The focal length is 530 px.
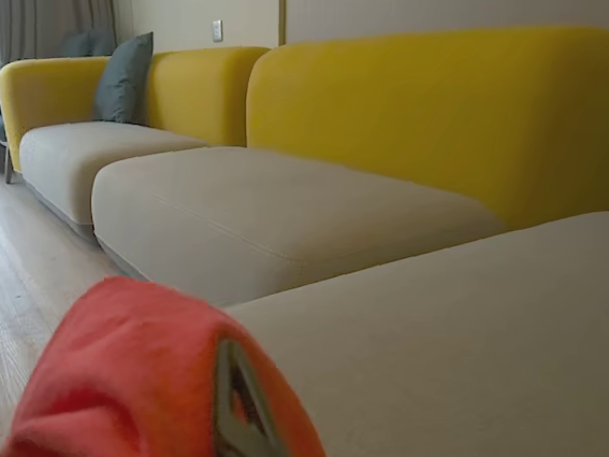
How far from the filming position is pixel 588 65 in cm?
105.6

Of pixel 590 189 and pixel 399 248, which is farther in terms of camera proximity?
pixel 590 189

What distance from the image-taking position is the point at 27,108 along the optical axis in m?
2.562

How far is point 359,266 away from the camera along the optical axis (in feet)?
2.882

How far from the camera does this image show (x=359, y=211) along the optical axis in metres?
0.987

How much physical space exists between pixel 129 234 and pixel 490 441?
1177mm

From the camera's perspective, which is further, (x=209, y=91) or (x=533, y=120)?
(x=209, y=91)

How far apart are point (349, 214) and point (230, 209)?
9.14 inches

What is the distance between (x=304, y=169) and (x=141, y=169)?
483mm

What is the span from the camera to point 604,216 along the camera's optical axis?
97.5cm

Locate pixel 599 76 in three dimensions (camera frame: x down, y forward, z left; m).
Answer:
(-0.266, 1.066, -0.517)

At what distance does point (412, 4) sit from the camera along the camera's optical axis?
1643 millimetres

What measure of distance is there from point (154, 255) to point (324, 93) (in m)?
0.665

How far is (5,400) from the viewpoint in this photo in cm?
99.3

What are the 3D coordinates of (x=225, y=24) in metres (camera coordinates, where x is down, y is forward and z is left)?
(-0.941, 2.508, 0.368)

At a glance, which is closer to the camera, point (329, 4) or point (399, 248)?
point (399, 248)

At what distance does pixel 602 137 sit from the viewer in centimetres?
110.0

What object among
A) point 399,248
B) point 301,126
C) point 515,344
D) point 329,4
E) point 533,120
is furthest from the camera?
point 329,4

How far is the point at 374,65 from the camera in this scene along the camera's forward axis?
54.51 inches

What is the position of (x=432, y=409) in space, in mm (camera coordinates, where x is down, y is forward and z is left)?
(140, 426, -98)

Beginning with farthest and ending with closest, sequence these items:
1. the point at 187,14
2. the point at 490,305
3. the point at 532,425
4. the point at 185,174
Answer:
1. the point at 187,14
2. the point at 185,174
3. the point at 490,305
4. the point at 532,425

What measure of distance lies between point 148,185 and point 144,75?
1.384 meters

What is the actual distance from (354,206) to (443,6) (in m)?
0.830
